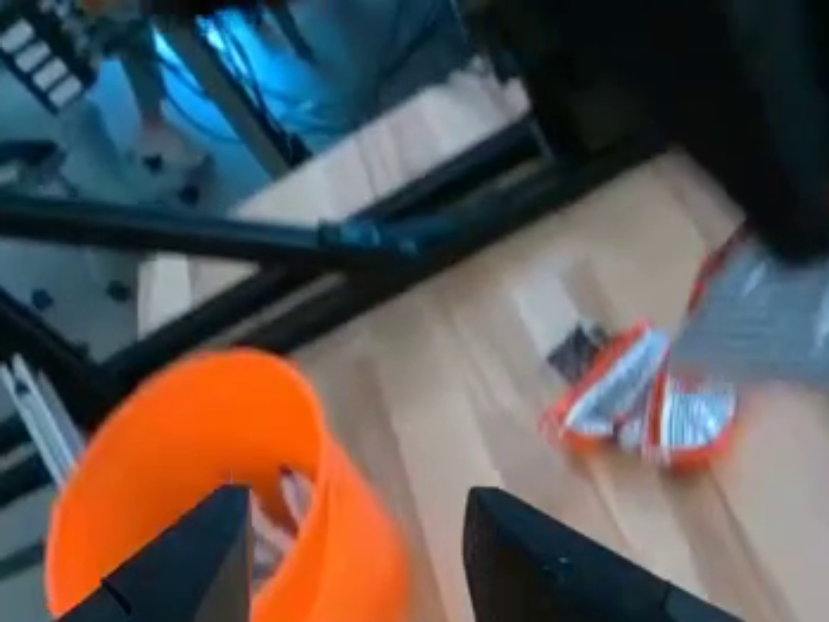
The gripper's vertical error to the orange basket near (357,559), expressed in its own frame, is 0.119m down.
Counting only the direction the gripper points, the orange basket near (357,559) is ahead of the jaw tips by 0.181m.
